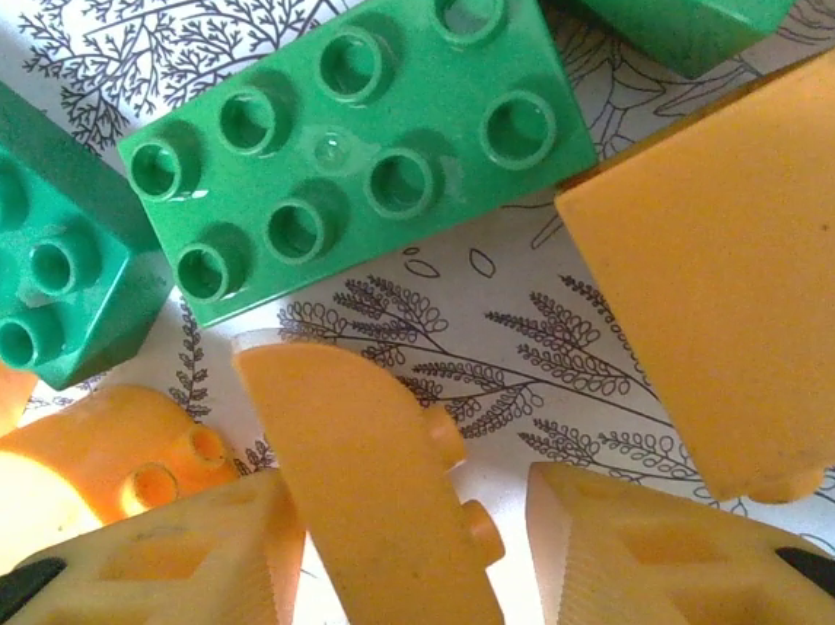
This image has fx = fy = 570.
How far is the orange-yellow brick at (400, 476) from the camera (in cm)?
7.8
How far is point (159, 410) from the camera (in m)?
0.112
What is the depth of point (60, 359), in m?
0.096
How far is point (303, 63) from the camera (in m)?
0.076
